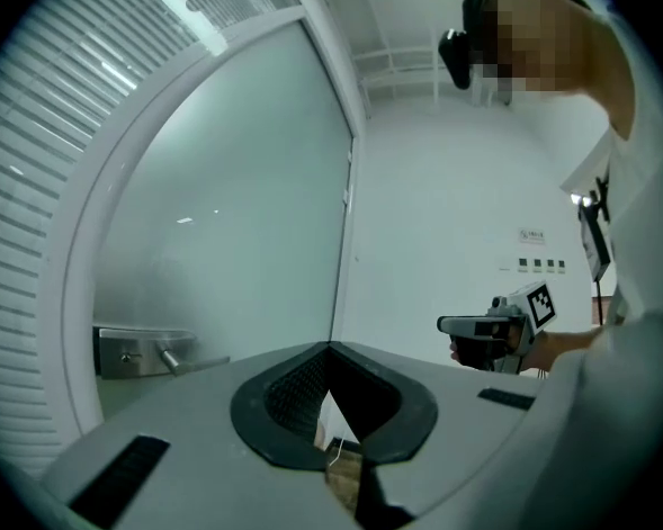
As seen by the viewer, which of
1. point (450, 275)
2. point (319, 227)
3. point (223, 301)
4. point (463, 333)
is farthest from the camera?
point (450, 275)

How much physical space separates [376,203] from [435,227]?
1.526ft

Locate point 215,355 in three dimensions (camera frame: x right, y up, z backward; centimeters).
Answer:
(-23.8, -18.9, -28.5)

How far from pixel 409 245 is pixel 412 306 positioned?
0.402 meters

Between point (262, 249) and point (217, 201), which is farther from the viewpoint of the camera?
point (262, 249)

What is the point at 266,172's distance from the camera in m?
0.395

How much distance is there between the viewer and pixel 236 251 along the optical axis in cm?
34.0

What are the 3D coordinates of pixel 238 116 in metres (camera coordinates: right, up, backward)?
(-0.208, 0.339, -0.276)

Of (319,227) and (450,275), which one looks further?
(450,275)

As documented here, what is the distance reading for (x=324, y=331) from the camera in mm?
795

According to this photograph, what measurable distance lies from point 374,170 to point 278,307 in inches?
53.27

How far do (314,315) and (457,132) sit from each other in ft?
6.290

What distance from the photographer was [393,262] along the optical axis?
1.109 m

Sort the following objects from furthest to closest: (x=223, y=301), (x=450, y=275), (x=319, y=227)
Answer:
(x=450, y=275)
(x=319, y=227)
(x=223, y=301)

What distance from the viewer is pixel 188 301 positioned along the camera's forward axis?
241mm

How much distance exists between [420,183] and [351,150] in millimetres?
576

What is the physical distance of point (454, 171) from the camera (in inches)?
42.02

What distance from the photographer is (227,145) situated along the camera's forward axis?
27.5cm

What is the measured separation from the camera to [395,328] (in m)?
1.016

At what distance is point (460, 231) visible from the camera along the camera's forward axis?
0.984 meters

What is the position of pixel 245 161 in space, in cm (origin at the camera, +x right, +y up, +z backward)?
(-19.6, 24.1, -32.8)

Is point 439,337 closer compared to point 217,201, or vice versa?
point 217,201

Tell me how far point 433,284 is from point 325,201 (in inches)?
32.53
